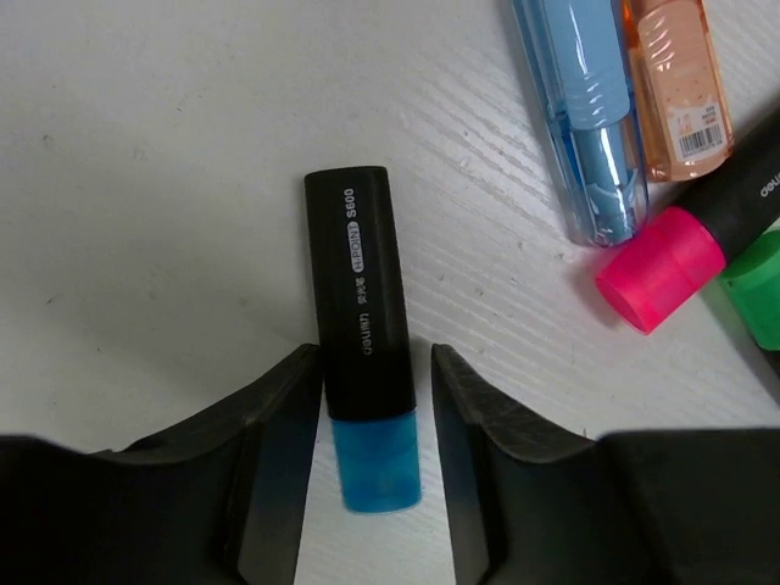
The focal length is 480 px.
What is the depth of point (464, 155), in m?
0.144
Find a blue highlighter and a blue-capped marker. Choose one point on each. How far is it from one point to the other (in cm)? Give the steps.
Blue highlighter: at (573, 37), depth ~ 12.8 cm
Blue-capped marker: at (356, 265), depth ~ 13.5 cm
Difference in the image plane ~ 8.5 cm
Depth difference = 13.5 - 12.8 = 0.7 cm
Straight-line distance = sqrt(difference in the image plane**2 + depth difference**2) = sqrt(8.5**2 + 0.7**2) = 8.5 cm
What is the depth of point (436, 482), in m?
0.165
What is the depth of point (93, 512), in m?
0.041
